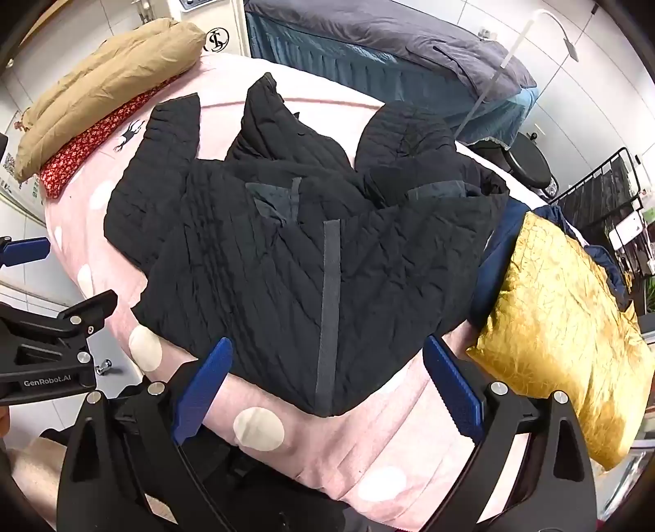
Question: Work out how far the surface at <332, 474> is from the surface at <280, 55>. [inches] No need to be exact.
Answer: Roughly 64 in.

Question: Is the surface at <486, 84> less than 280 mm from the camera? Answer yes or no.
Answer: No

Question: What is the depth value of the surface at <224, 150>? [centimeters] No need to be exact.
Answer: Its depth is about 39 cm.

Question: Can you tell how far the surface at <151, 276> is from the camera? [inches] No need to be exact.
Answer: Approximately 11 in.

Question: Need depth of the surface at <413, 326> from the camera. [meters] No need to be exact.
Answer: Estimated at 0.20 m.

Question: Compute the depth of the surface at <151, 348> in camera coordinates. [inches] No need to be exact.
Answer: Somewhere near 11 in.

